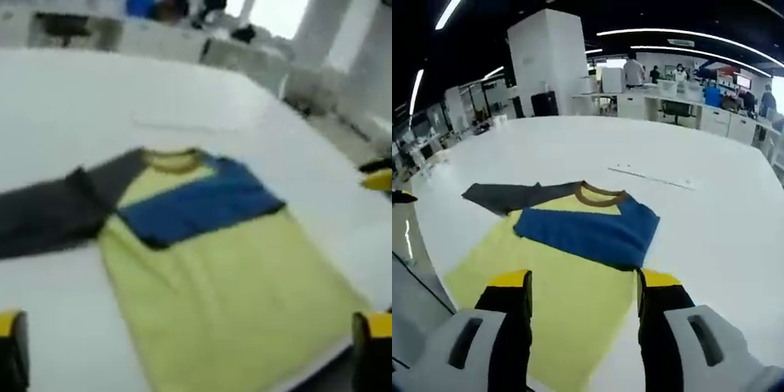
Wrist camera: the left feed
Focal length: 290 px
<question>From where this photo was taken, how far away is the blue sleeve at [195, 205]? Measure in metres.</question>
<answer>~0.471 m</answer>
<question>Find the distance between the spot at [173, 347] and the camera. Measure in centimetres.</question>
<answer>~28.1 cm</answer>
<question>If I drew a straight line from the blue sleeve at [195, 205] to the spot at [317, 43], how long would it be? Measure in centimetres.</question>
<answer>~449.7 cm</answer>
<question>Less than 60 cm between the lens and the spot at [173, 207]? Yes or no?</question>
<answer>yes</answer>
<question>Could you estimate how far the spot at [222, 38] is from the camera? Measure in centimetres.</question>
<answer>~254.1 cm</answer>
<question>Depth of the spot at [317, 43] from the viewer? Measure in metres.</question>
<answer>~3.793 m</answer>
